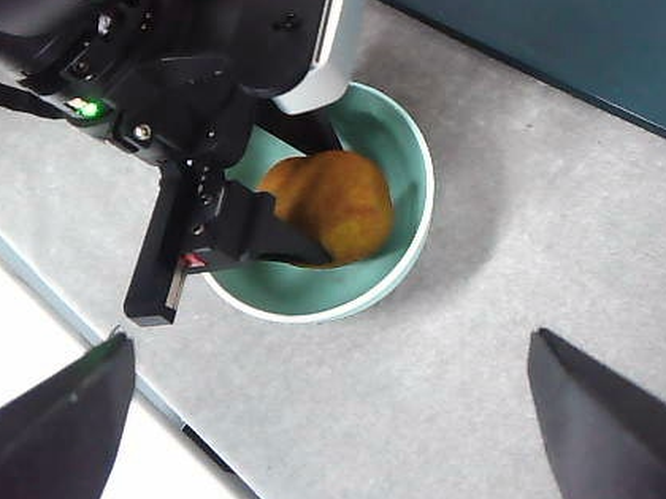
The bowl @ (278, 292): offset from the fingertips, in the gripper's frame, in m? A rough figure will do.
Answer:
left: 0.03 meters; down: 0.10 meters; forward: 0.20 meters
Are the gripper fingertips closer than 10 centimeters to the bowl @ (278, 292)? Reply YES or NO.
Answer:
NO
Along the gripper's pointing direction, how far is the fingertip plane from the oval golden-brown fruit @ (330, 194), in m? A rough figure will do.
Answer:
0.19 meters
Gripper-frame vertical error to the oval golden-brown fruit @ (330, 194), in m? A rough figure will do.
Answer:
down: 0.05 meters
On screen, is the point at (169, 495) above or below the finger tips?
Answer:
below
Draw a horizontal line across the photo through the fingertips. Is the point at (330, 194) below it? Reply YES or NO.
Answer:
NO
